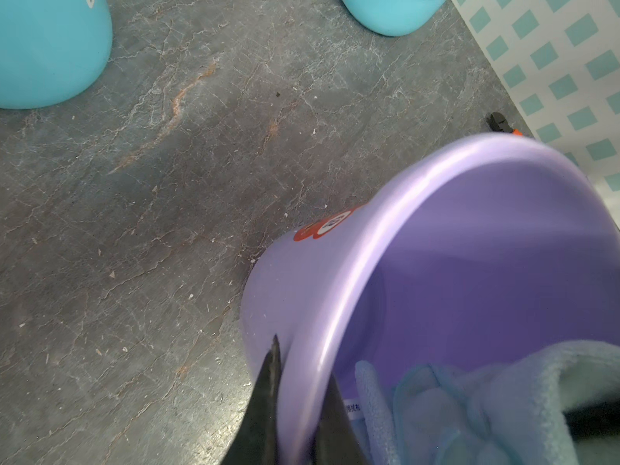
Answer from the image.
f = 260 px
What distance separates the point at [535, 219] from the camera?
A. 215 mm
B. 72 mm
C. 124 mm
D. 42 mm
C.
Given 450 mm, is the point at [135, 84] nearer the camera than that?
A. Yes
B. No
A.
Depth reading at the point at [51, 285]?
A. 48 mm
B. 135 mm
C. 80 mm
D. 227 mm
D.
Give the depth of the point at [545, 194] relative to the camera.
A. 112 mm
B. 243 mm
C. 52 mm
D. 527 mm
A.
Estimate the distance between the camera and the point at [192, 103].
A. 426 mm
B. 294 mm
B.
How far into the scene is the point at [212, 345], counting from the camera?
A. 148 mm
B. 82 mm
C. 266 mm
C.
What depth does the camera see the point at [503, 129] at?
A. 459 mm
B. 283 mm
A.
